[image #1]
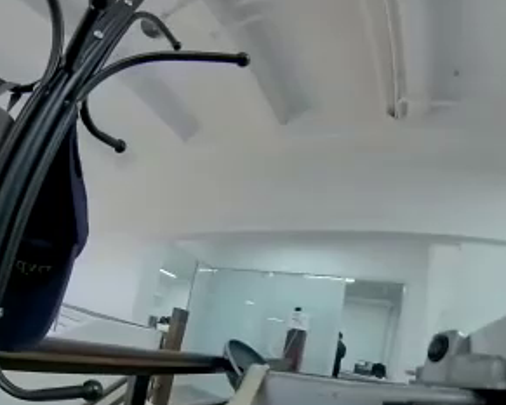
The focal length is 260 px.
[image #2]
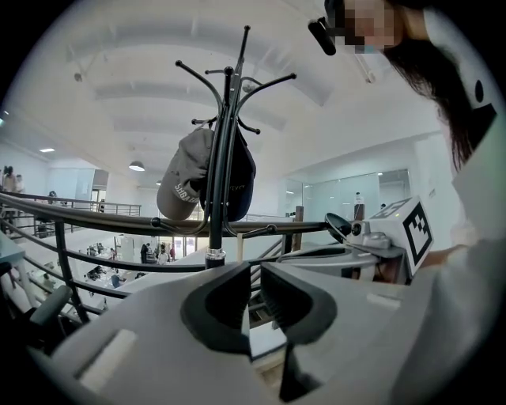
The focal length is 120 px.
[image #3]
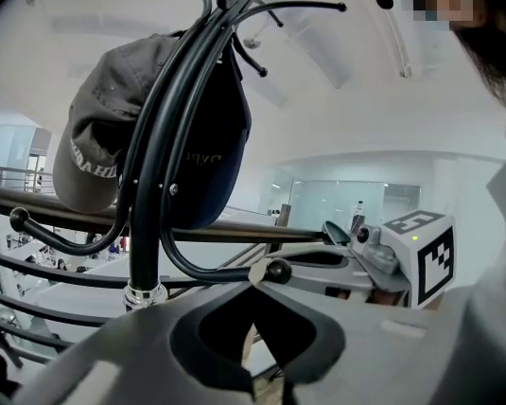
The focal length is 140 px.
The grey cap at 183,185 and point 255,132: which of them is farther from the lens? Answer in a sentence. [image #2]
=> Ranking the grey cap at 183,185 and point 255,132 by depth, the farther comes out as point 255,132.
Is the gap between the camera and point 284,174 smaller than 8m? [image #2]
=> yep
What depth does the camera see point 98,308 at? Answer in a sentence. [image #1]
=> The scene depth at point 98,308 is 3.15m.
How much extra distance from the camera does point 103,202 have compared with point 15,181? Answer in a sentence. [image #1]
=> The additional distance from the camera to point 103,202, beyond point 15,181, is 4.03m.
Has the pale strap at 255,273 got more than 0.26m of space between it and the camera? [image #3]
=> nope
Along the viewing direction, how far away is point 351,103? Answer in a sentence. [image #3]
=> The camera is separated from point 351,103 by 1.84m.
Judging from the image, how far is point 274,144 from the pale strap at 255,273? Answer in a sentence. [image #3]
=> The segment joining point 274,144 and the pale strap at 255,273 has a length of 3.48m.
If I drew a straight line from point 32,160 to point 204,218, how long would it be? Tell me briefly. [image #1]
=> Straight-line distance, point 32,160 to point 204,218: 2.88m.
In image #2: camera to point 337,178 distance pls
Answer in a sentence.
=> From the look of it, point 337,178 is 3.41m from the camera.
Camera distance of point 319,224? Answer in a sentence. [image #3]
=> Point 319,224 appears at a camera distance of 3.81m.
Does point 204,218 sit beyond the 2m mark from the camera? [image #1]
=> yep
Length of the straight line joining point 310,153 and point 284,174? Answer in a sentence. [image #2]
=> The real-world distance between point 310,153 and point 284,174 is approximately 0.99m.
